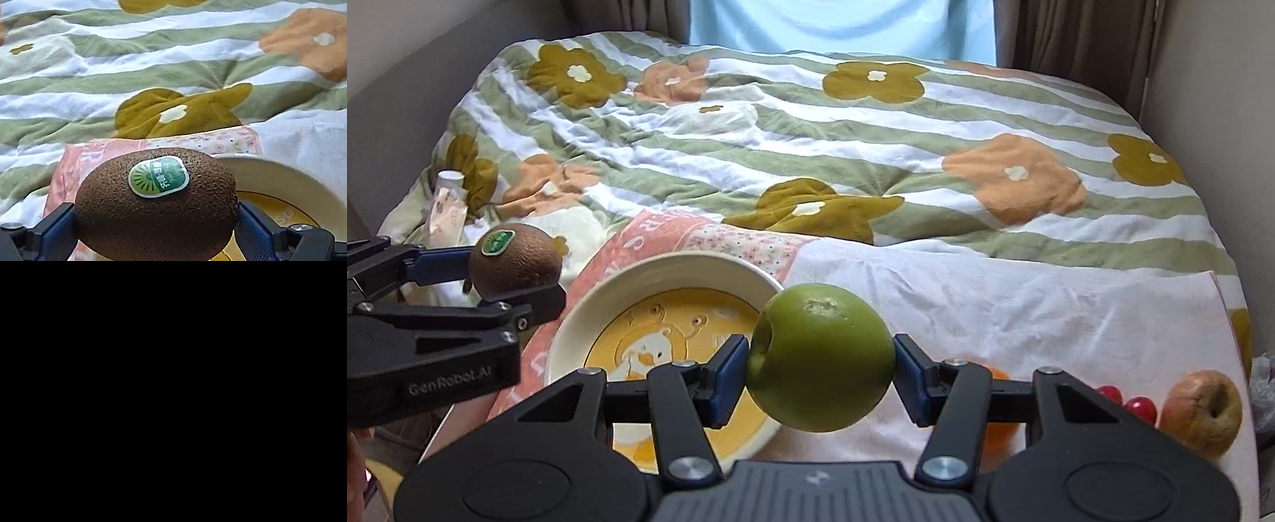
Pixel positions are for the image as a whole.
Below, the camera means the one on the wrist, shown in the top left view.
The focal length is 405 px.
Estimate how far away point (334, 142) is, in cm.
36.1
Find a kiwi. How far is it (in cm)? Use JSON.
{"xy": [157, 208], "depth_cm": 12.7}
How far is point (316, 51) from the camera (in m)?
0.795
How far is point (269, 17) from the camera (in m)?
0.928
